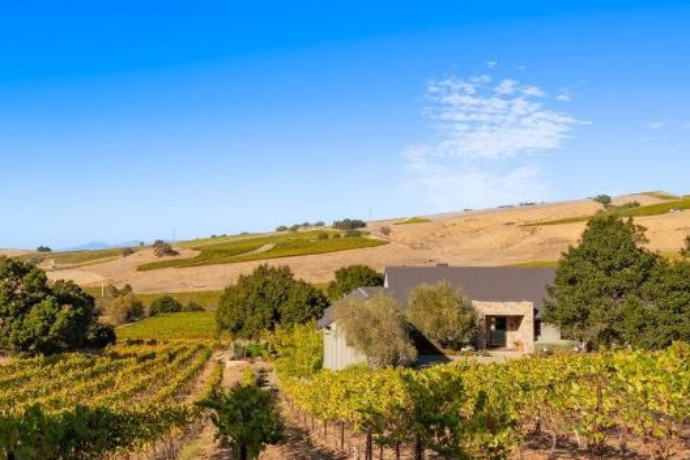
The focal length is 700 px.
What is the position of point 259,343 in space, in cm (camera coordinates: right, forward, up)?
(-929, 7309, -1192)

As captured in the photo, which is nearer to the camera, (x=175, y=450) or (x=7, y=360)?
(x=175, y=450)

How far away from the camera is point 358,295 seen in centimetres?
6173

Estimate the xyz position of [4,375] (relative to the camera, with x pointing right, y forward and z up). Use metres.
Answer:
(-22.83, 43.56, -9.92)

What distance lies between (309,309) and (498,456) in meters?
57.4

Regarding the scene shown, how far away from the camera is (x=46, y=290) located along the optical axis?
6438cm

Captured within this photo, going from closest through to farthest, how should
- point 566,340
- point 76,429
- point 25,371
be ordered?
point 76,429
point 25,371
point 566,340

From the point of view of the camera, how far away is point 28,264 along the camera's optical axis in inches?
2611

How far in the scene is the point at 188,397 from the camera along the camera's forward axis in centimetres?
4521

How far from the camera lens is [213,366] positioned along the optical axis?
63614 mm

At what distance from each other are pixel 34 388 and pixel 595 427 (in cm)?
3063

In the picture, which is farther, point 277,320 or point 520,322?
point 277,320

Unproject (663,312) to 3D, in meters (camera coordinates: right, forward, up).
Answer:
(17.75, 46.07, -4.93)

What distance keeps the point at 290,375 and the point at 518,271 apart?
1100 inches

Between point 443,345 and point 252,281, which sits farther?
point 252,281

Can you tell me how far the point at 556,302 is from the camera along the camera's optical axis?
2147 inches

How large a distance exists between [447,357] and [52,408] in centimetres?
3702

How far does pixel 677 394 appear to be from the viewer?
18073mm

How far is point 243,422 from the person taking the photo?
14.8 metres

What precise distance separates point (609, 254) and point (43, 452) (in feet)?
137

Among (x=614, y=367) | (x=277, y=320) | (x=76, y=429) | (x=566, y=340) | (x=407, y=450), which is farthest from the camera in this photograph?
(x=277, y=320)

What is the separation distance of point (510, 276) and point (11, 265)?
46424mm

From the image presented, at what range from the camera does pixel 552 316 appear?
168ft
